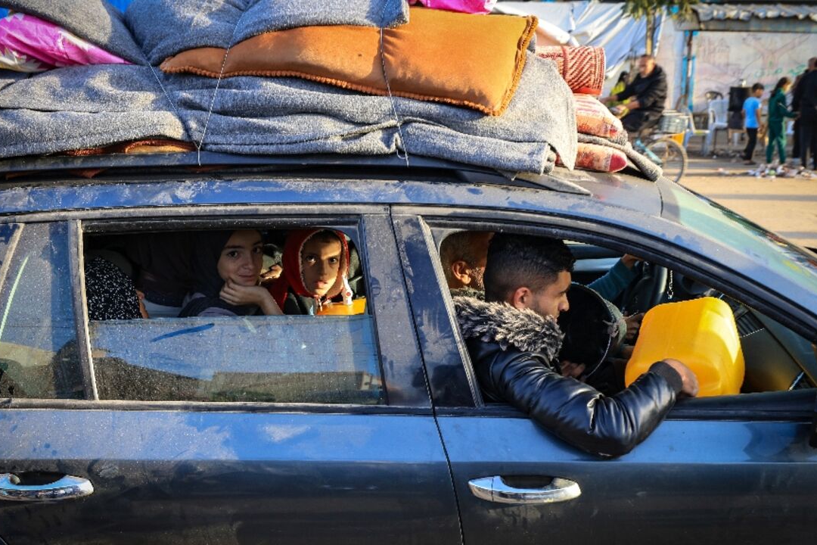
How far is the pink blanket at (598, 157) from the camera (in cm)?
234.8
